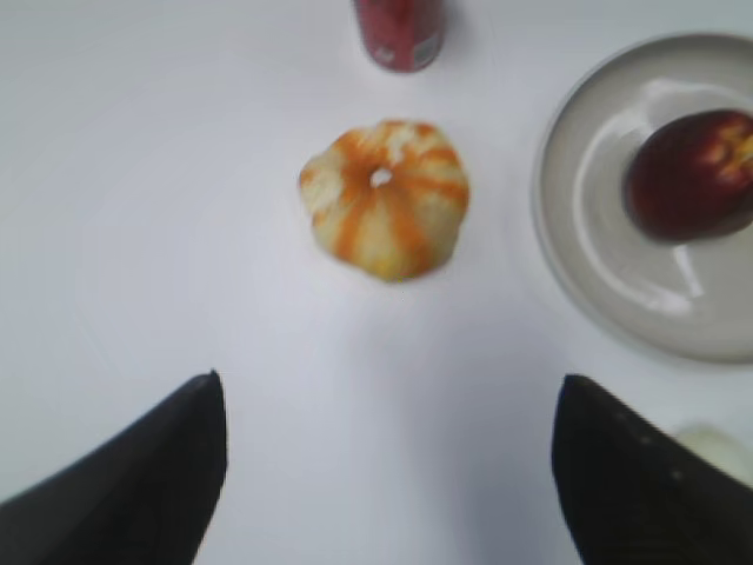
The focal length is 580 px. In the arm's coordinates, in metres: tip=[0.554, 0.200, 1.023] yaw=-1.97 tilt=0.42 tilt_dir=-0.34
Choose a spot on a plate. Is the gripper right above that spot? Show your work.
Plate: at (680, 297)
Spot straight below the gripper: (393, 338)
Error right in the picture ≈ 0.175 m
Error up in the picture ≈ 0.027 m
Picture right, in the arm's axes = (cos(yaw), sin(yaw)) = (cos(-1.97), sin(-1.97)) = (-0.389, -0.921)
Picture up, in the arm's axes = (-sin(yaw), cos(yaw)) = (0.921, -0.389)
Move = error right * picture right + error up * picture up = 0.175 * (-0.389, -0.921) + 0.027 * (0.921, -0.389) = (-0.043, -0.172) m
Goal = tip + move = (0.554, 0.200) + (-0.043, -0.172) = (0.511, 0.028) m
Distance to move = sqrt((-0.043)^2 + (-0.172)^2) = 0.177 m
Lined up (within 0.02 m)? 0.177 >= 0.02, so no
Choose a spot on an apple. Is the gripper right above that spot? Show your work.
Apple: at (688, 181)
Spot straight below the gripper: (393, 338)
Error right in the picture ≈ 0.154 m
Error up in the picture ≈ 0.088 m
Picture right, in the arm's axes = (cos(yaw), sin(yaw)) = (cos(-1.97), sin(-1.97)) = (-0.389, -0.921)
Picture up, in the arm's axes = (-sin(yaw), cos(yaw)) = (0.921, -0.389)
Move = error right * picture right + error up * picture up = 0.154 * (-0.389, -0.921) + 0.088 * (0.921, -0.389) = (0.021, -0.176) m
Goal = tip + move = (0.554, 0.200) + (0.021, -0.176) = (0.575, 0.024) m
Distance to move = sqrt(0.021^2 + (-0.176)^2) = 0.177 m
Lined up (within 0.02 m)? 0.177 >= 0.02, so no
